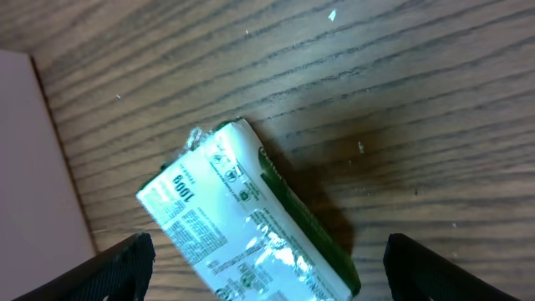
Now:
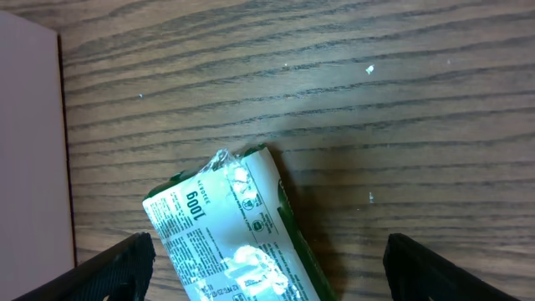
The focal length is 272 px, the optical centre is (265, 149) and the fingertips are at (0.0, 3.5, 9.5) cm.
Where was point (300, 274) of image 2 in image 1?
[296, 235]
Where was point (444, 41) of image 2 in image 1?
out of view
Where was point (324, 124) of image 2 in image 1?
[299, 83]
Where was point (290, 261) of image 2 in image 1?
[283, 223]
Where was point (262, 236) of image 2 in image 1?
[250, 204]
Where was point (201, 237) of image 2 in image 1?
[195, 217]
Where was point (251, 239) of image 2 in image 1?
[241, 210]
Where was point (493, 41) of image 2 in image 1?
out of view
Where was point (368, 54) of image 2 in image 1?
[327, 0]
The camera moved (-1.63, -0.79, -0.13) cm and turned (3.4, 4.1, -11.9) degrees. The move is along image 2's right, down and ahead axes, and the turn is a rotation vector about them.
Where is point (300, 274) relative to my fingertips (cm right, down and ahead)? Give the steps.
Same point in image 1: (296, 235)
Lens distortion: small
Without the rotation = (296, 235) rotated by (-3.4, -4.1, 11.9) degrees = (257, 255)
Parallax in x = 257 - 300 = -43 px
Pixels from centre = 257 - 265 = -8 px
Depth = (focal length × move right - pixels from centre × move ahead) / parallax = (272 × (-1.63) - (-8) × (-0.13)) / (-43) = (-443.36 - 1.04) / (-43) = -444.4 / (-43) = 10.3 cm
Right of the camera = (x - centre x) × depth / focal length = (300 - 265) × 10.3 / 272 = 1.3 cm
Down from the camera = (y - centre y) × depth / focal length = (274 - 149) × 10.3 / 272 = 4.7 cm
From the fingertips = (right, down, depth) - fingertips = (1.3, 4.7, 10.3) - (0.0, 3.5, 9.5) = (1.3, 1.2, 0.8) cm
Between the fingers? maybe
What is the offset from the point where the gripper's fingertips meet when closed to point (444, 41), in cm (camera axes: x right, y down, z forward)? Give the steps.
Same point in image 1: out of view, so can't triangulate
Depth by eye ≈ 11.6 cm
Right of the camera = (x - centre x) × depth / focal length = (444 - 265) × 11.6 / 272 = 7.6 cm
Down from the camera = (y - centre y) × depth / focal length = (41 - 149) × 11.6 / 272 = -4.6 cm
From the fingertips = (right, down, depth) - fingertips = (7.6, -4.6, 11.6) - (0.0, 3.5, 9.5) = (7.6, -8.1, 2.1) cm
Between the fingers? no
